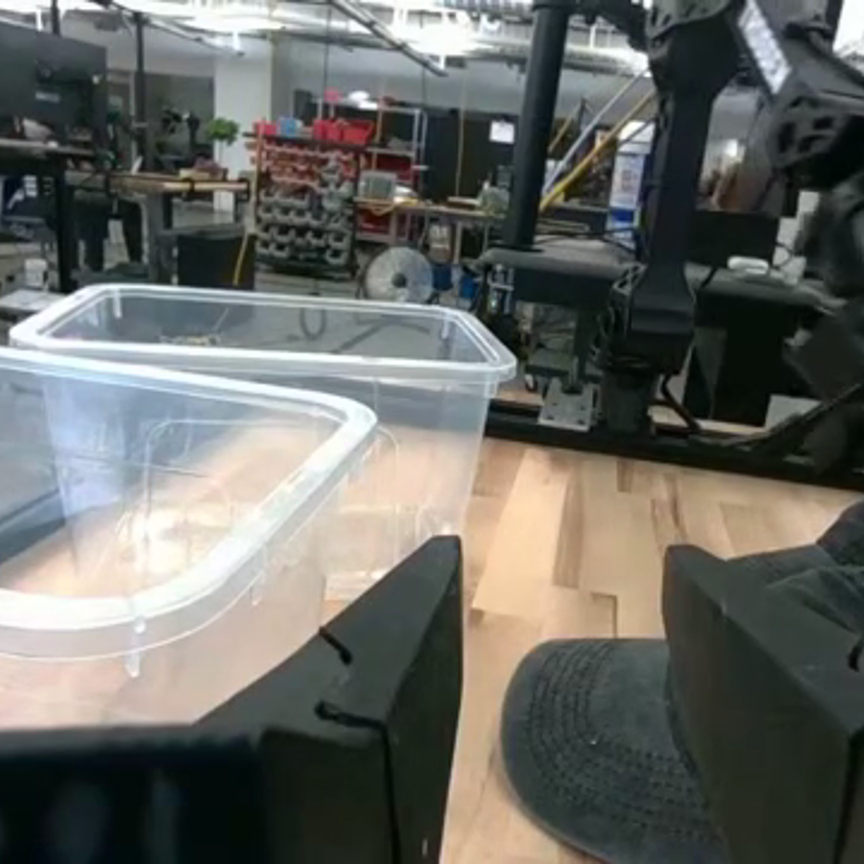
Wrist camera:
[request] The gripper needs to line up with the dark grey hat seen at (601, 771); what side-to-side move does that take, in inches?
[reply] Best guess: 1.2 in right.
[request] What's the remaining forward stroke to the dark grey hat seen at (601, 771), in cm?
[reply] 15.9 cm along the approach axis.
